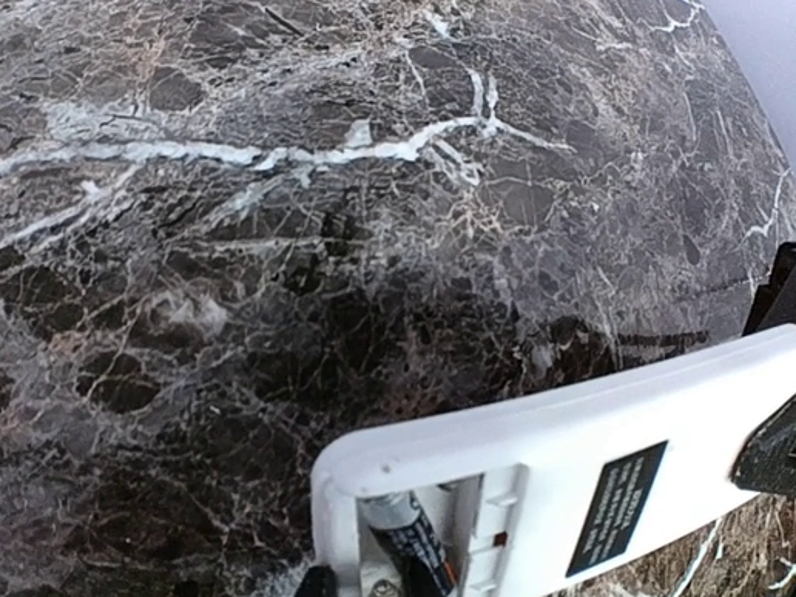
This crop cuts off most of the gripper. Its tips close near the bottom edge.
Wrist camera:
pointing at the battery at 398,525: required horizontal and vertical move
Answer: 5 mm to the right and 19 mm up.
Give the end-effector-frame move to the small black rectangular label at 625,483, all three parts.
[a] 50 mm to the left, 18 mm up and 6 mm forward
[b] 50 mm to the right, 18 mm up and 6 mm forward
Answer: b
